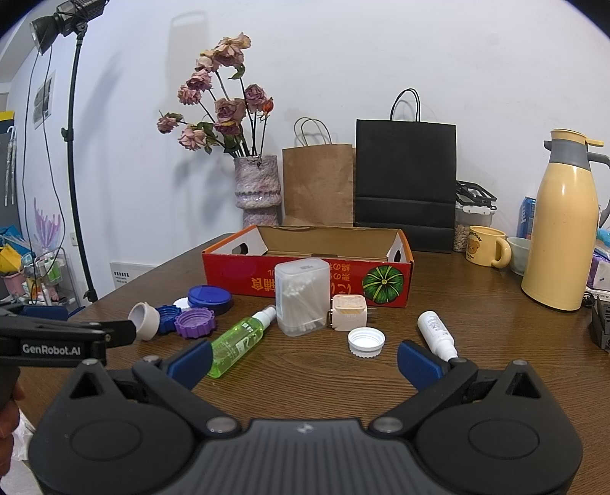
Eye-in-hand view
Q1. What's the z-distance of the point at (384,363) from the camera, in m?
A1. The point at (384,363) appears at a camera distance of 0.285m.

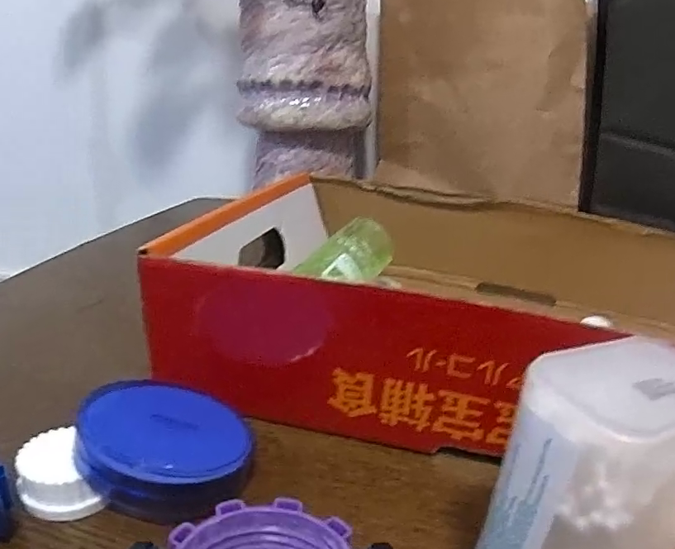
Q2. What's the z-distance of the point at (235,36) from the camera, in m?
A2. The point at (235,36) appears at a camera distance of 0.684m.

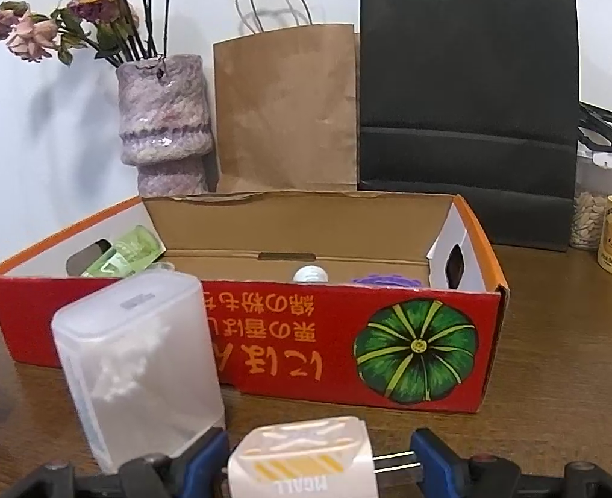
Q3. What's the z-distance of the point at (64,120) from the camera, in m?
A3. The point at (64,120) appears at a camera distance of 0.736m.

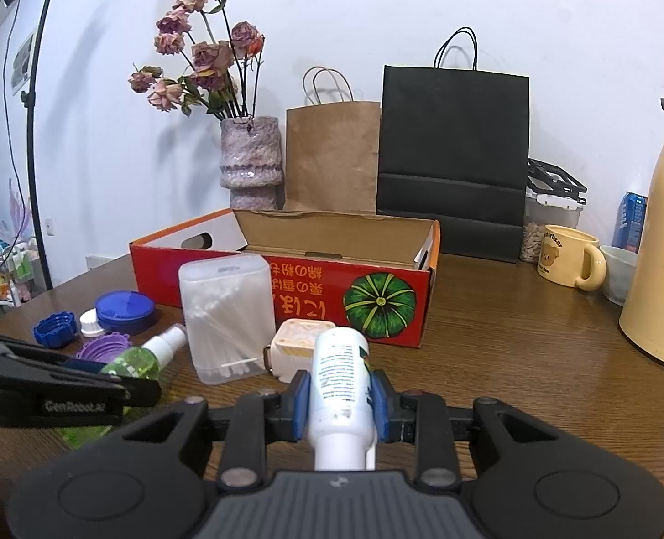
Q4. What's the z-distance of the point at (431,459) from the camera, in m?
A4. The point at (431,459) appears at a camera distance of 0.059m.

